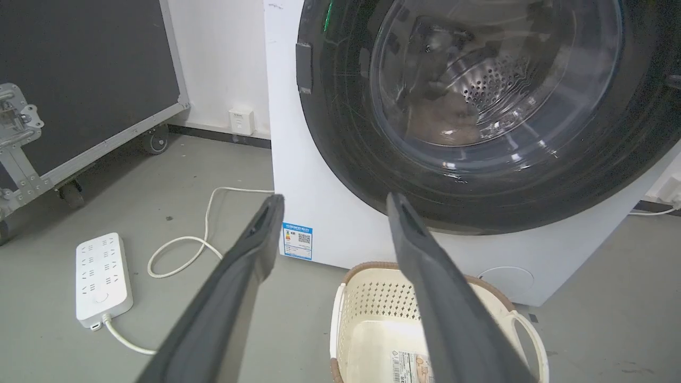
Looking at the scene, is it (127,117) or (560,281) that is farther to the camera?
(127,117)

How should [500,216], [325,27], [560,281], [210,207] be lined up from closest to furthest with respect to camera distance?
[325,27]
[500,216]
[560,281]
[210,207]

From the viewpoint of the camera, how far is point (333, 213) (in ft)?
1.737

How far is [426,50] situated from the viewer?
1.235 feet

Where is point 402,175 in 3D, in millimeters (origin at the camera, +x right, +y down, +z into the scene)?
(101, -16, 420)

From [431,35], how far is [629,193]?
397 mm

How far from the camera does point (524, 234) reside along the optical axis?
468 millimetres

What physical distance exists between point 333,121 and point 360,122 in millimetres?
43

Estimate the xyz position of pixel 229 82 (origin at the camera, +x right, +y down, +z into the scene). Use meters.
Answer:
(-0.438, -0.407, 1.021)

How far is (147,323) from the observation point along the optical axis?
1.708ft

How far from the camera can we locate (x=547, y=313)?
0.596 m

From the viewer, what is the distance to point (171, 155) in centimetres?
106.6

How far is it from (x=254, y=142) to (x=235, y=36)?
42.2cm

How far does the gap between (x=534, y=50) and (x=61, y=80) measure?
1005 mm

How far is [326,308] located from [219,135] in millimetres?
942

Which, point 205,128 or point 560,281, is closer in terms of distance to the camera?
point 560,281

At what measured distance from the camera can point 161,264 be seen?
25.09 inches

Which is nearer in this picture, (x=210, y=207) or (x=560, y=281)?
(x=560, y=281)

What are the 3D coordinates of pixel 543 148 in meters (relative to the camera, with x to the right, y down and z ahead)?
(0.311, -0.057, 0.389)

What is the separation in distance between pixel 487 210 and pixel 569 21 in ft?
0.888

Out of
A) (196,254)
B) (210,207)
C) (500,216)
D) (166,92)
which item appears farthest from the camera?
(166,92)

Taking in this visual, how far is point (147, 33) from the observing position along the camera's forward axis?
32.83 inches

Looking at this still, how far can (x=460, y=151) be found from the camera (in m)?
0.454
